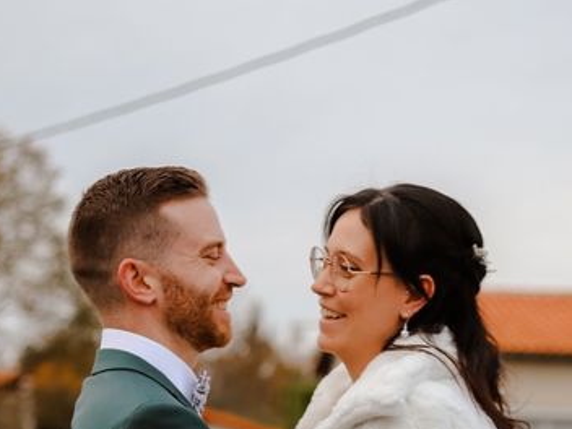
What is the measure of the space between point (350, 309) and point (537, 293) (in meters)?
39.0

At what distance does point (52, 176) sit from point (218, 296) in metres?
44.8

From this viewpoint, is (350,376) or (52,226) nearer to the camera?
(350,376)

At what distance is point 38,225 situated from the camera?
1866 inches

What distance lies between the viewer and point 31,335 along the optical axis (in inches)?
1936

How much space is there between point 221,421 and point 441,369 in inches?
2240

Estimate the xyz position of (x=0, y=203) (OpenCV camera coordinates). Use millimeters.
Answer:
(-8031, -294, 46838)

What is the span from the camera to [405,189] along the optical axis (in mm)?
3271

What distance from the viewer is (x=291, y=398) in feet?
114

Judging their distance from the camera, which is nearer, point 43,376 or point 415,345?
point 415,345

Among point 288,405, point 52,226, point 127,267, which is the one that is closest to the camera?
point 127,267

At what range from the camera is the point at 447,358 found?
10.4 ft

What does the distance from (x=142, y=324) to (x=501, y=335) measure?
35175mm

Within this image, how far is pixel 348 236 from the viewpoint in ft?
10.7

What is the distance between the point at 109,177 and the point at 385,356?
62 cm

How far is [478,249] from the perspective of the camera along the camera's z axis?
3.27m

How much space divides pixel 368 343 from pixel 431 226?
0.26m

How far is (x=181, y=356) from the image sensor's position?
120 inches

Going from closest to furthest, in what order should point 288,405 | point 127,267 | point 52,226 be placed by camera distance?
1. point 127,267
2. point 288,405
3. point 52,226

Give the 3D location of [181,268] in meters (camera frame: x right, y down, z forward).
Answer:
(-0.19, 0.10, 3.01)

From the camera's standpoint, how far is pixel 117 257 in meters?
3.02

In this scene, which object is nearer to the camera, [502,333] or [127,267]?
[127,267]

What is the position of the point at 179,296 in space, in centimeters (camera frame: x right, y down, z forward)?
(-19, 15, 302)
